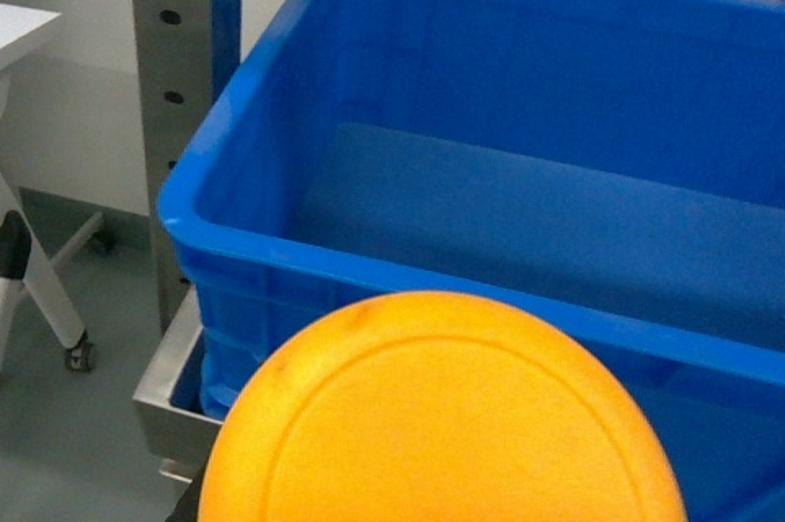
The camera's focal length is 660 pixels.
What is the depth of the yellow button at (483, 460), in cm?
7.2
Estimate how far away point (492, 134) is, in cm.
54.5
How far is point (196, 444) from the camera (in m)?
0.381
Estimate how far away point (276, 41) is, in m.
0.370
